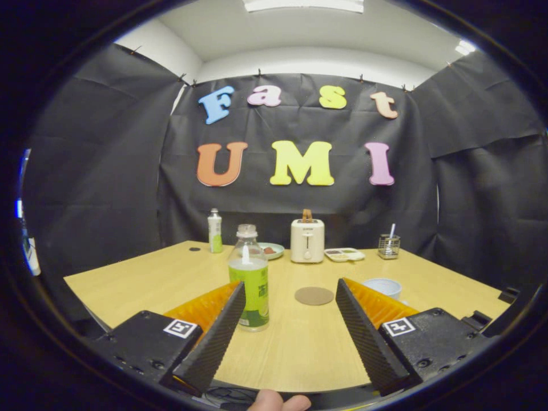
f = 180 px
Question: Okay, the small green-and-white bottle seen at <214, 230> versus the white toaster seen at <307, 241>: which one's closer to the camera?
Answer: the white toaster

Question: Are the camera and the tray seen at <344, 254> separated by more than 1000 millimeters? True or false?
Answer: false

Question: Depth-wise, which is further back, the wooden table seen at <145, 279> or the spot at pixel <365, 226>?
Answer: the spot at pixel <365, 226>

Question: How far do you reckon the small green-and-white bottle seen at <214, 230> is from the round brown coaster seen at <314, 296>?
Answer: roughly 528 millimeters

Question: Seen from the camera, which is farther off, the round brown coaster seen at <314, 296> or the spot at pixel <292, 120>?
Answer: the spot at pixel <292, 120>

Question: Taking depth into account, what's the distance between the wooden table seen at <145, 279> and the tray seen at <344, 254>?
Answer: roughly 718 millimeters

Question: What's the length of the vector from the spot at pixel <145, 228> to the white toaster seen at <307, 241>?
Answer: roughly 923 millimeters

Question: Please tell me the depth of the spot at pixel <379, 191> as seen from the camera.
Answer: roughly 903 millimeters

